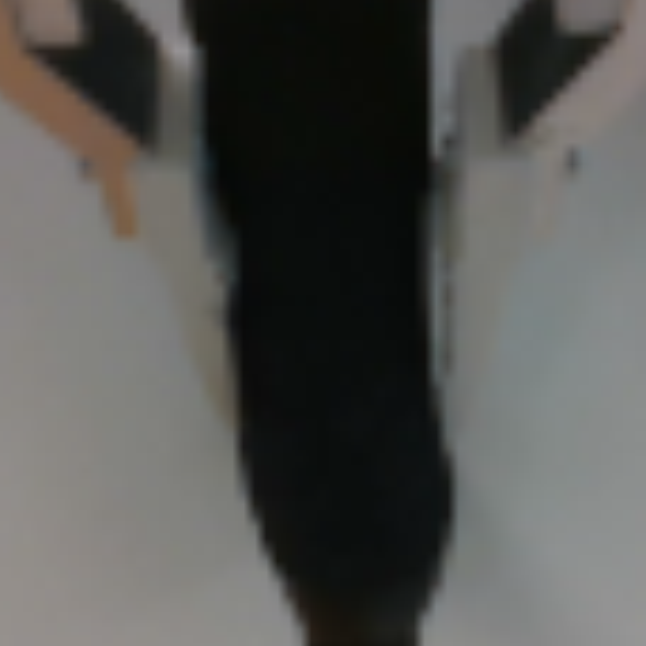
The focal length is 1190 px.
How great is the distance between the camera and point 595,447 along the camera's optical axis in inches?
9.56

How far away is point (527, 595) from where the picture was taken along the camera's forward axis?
267 millimetres

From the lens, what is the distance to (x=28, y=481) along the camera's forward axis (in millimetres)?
264

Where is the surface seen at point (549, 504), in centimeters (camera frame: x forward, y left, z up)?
(25.2, -4.8, -3.9)

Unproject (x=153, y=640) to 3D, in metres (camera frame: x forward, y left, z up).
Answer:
(0.287, 0.041, -0.076)

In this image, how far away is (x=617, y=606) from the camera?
0.266 metres

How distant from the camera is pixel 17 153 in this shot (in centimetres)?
22.1

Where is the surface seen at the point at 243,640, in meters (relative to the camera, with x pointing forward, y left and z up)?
(0.284, 0.019, -0.076)

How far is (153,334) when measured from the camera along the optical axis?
239 mm

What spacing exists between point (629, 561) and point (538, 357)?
58mm

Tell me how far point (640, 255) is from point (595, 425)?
4.0cm

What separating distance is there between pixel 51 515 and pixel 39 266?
65mm

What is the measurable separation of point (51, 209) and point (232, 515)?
3.14 inches

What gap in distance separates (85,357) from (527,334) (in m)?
0.089

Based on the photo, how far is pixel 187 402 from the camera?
247 millimetres

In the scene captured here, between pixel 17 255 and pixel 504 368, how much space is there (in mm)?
97

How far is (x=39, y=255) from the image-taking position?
0.763 feet

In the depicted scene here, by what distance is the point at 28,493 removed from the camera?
266 mm
